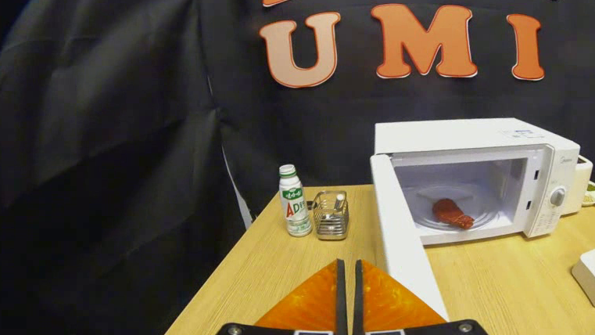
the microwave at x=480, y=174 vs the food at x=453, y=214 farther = the microwave
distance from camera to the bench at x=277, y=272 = 47cm
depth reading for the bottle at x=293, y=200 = 56cm
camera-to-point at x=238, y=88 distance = 90cm
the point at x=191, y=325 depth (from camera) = 33cm
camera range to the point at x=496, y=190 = 45cm
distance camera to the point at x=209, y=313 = 37cm
